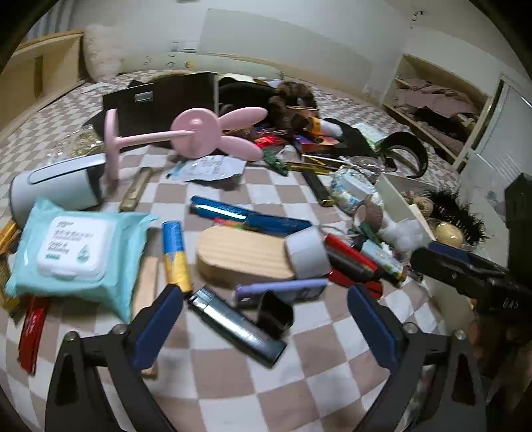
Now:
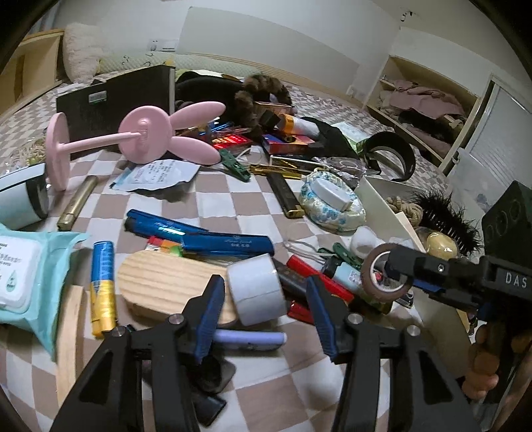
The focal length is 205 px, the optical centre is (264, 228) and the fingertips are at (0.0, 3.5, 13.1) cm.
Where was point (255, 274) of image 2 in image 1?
[307, 241]
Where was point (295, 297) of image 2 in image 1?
[332, 265]
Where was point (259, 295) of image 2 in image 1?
[311, 257]
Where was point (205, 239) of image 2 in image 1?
[262, 219]
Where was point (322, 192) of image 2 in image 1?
[348, 185]
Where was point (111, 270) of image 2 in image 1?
[182, 244]
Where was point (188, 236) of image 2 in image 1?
[248, 216]
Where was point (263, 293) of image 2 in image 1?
[314, 256]
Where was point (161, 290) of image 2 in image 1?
[236, 255]
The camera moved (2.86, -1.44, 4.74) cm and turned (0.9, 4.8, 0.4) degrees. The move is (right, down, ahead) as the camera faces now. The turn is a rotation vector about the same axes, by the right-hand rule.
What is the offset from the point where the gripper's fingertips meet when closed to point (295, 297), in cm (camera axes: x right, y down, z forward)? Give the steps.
Same point in image 1: (332, 265)
Lens distortion: small
With the camera's turn undone = (332, 265) rotated by (-0.9, -4.8, -0.4) degrees = (314, 267)
Disparity in y = 267 − 297 = -30 px
Pixels from centre = 267 − 228 = 39 px
Depth = (focal length × move down − pixels from centre × move ahead) / disparity = (205 × (-1.44) − 39 × 4.74) / (-30) = (-295.2 − 184.86) / (-30) = -480.06 / (-30) = 16.0 cm
Right of the camera ≈ 2.6 cm
Down from the camera ≈ 5.7 cm
Offset = (right, down, depth) − fingertips = (2.6, 5.7, 16.0) − (0.0, 3.5, 13.1) = (2.6, 2.2, 2.9) cm
Would closing now pinch that exact spot? no
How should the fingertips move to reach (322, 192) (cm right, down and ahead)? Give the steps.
Same point in image 1: (348, 185)
Lens distortion: small
With the camera's turn undone = (348, 185) rotated by (-0.9, -4.8, -0.4) degrees = (328, 189)
Disparity in x = 328 − 322 = 6 px, too small to triangulate
Depth by eye ≈ 22.9 cm
Right of the camera ≈ 6.7 cm
Down from the camera ≈ -4.2 cm
Offset = (right, down, depth) − fingertips = (6.7, -4.2, 22.9) − (0.0, 3.5, 13.1) = (6.7, -7.7, 9.8) cm
Would closing now pinch that exact spot? no
